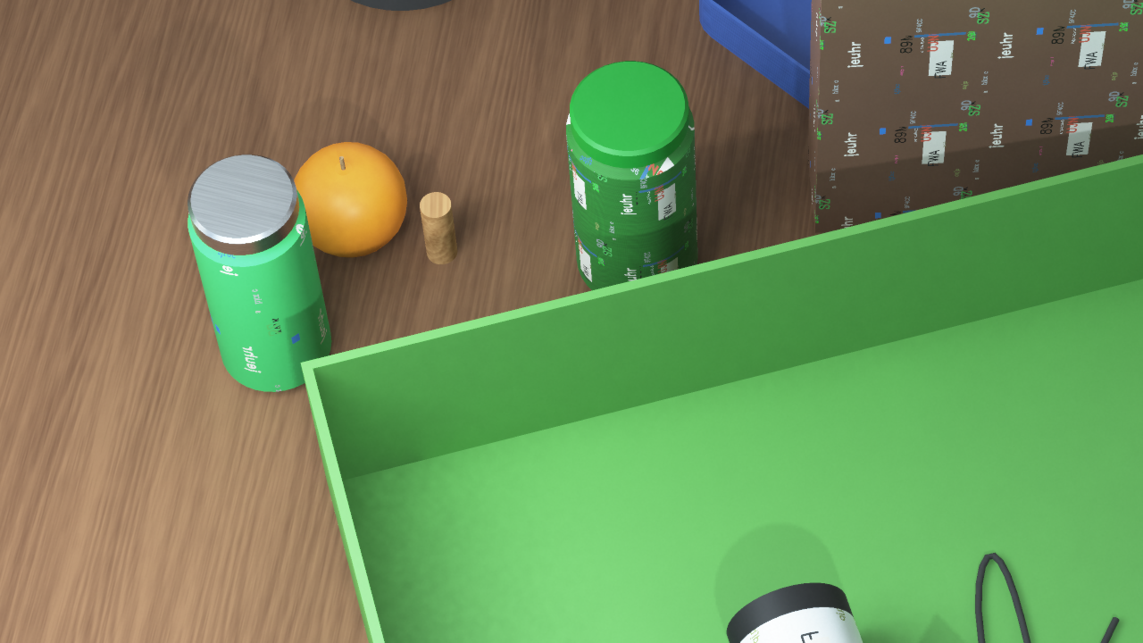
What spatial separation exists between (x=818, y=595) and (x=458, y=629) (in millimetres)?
202

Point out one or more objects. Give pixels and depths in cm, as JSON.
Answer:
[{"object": "jar", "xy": [258, 271], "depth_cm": 169.8}]

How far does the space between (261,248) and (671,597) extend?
0.29m

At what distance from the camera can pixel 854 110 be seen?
1.75 meters

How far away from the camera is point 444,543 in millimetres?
1742

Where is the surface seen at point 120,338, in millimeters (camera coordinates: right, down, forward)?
(-259, 10, 1829)

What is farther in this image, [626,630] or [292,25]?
[292,25]

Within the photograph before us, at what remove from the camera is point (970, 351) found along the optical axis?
1.79m

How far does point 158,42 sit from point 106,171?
99 millimetres

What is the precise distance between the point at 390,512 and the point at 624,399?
144 mm

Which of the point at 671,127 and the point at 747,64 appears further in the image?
the point at 747,64

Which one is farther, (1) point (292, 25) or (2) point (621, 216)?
(1) point (292, 25)

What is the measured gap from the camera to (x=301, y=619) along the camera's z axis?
172.4 cm

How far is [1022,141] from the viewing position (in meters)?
1.78

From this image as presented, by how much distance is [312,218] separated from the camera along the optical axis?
1.81 meters

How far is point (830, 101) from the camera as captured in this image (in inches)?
68.54

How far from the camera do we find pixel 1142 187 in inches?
68.31

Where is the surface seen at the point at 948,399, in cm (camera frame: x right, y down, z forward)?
(21.0, 4.3, 177.7)
